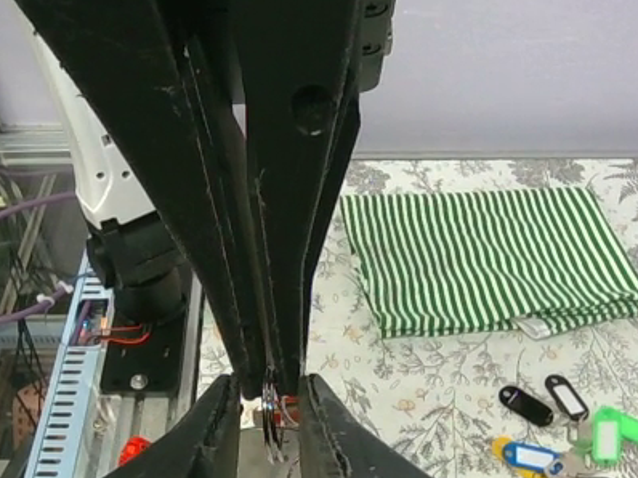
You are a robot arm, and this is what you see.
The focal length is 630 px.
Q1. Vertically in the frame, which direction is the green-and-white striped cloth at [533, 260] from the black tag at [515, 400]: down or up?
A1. up

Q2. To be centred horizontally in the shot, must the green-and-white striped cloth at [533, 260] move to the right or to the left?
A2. left

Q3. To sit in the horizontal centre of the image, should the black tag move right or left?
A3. left

